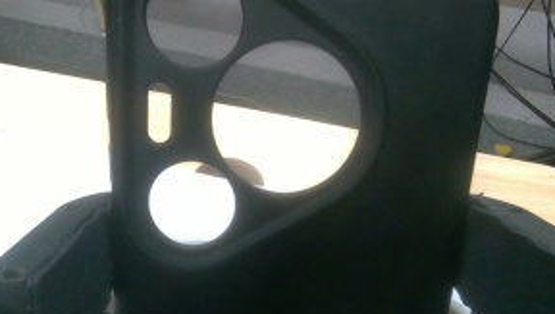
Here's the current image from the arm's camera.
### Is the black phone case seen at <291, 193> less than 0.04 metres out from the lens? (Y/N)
N

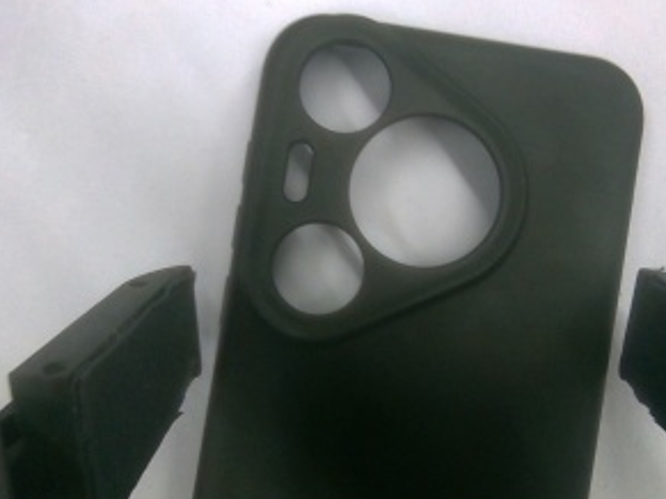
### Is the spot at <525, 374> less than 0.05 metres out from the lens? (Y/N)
N

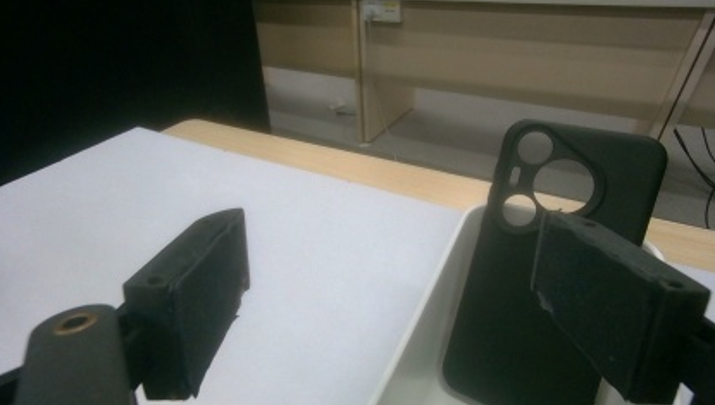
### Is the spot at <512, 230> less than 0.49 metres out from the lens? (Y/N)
Y

